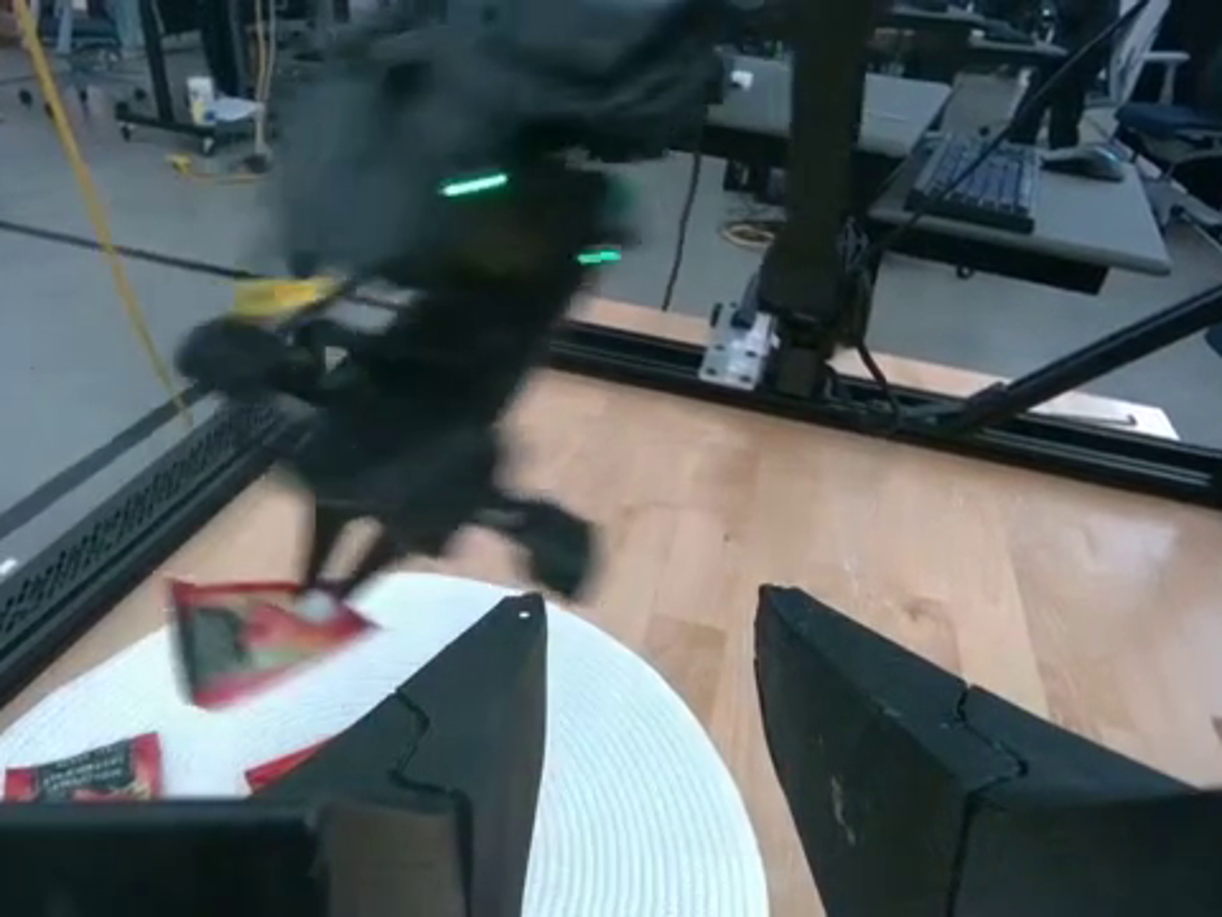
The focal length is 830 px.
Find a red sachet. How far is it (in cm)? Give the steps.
Location: (115, 773)
Edge pixels: (5, 774), (162, 766)
Size in the image = √((162 − 5)² + (774 − 766)²) = 157 px
True size ≈ 7.0 cm
Distance from the camera = focal length × true size / size in the image = 830 × 7.0 / 157 = 37.0 cm
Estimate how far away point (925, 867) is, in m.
0.064
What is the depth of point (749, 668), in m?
0.478
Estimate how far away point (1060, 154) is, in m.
1.295
